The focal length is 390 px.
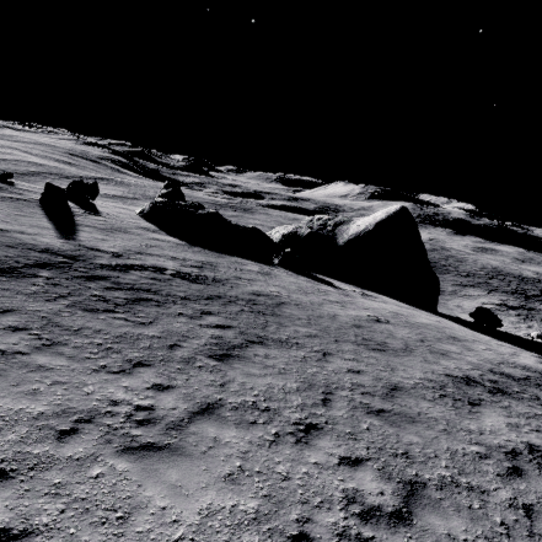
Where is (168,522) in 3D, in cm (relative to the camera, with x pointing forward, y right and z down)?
(530, -144, 354)

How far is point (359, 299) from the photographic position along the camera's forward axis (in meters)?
20.5

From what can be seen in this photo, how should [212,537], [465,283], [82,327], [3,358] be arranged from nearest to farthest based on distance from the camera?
[212,537], [3,358], [82,327], [465,283]

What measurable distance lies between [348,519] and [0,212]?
1994 cm

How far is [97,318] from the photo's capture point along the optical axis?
10.6 m

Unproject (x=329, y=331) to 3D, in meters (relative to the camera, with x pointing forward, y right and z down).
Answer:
(14.38, 2.04, 2.18)

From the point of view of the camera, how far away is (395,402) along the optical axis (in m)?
10.5

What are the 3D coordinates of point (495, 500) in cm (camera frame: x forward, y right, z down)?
(782, 416, 432)

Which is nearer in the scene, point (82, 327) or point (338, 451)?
point (338, 451)

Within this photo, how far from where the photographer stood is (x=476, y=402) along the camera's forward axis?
1185 centimetres

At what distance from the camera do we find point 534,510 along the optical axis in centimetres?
785

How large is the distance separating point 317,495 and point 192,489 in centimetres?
214

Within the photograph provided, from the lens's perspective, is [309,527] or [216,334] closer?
[309,527]

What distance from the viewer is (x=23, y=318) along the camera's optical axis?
9.57 metres

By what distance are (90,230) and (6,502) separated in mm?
16183

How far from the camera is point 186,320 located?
39.6 feet

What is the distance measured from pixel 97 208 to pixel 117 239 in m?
8.23

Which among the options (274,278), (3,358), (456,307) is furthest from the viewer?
(456,307)

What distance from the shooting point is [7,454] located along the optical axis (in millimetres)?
5573

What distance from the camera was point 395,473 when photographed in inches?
305

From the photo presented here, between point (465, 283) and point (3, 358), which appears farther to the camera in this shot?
point (465, 283)

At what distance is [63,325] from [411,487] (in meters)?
8.75

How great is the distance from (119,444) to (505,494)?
7.39 meters
